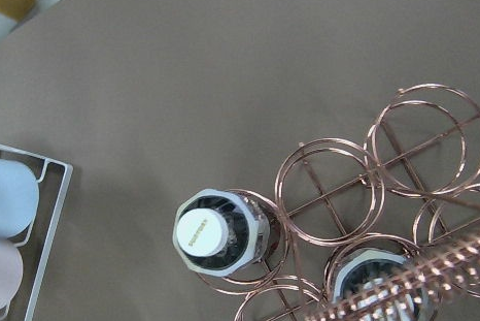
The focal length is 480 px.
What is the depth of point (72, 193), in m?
0.521
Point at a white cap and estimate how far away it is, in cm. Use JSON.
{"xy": [202, 229], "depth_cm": 34.3}
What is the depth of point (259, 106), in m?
0.487
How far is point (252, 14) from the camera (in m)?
0.486
